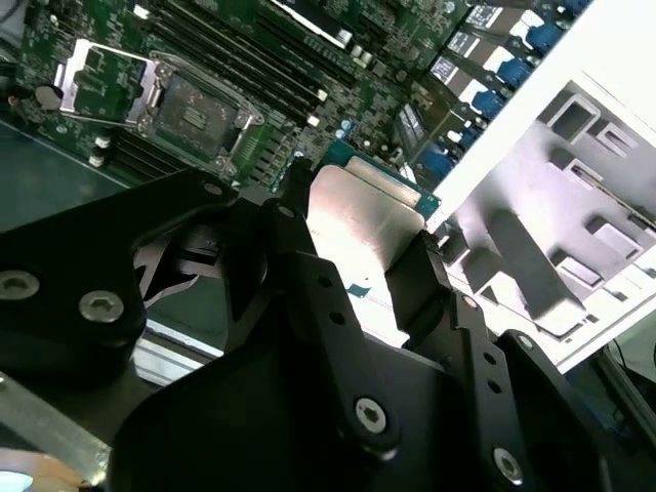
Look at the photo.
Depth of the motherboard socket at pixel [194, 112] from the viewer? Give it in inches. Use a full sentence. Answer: The camera is separated from the motherboard socket at pixel [194, 112] by 14 in.
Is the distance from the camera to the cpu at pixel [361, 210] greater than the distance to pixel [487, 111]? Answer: No
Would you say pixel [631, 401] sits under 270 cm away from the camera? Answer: Yes
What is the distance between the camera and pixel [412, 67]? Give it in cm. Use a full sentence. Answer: Pixel [412, 67] sits 32 cm from the camera.
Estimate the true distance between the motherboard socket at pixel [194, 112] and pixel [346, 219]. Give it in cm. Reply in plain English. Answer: Straight-line distance, the motherboard socket at pixel [194, 112] to pixel [346, 219]: 26 cm.
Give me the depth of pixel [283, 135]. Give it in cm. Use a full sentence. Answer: The range from the camera to pixel [283, 135] is 35 cm.
